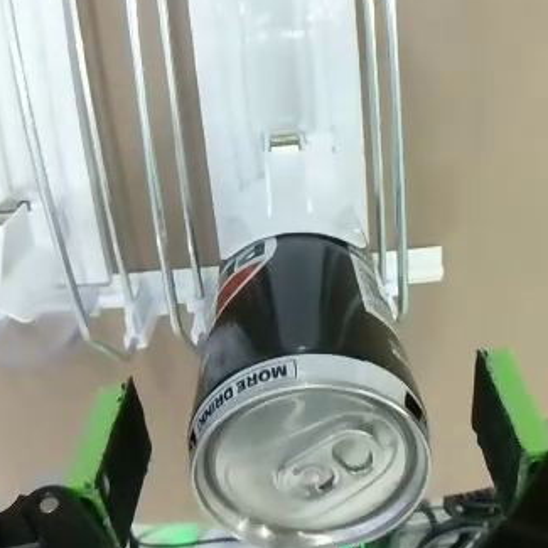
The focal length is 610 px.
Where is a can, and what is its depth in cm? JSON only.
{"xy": [309, 457], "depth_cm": 12.6}
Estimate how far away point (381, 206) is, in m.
0.256
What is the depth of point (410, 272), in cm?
26.8
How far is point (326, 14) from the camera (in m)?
0.229
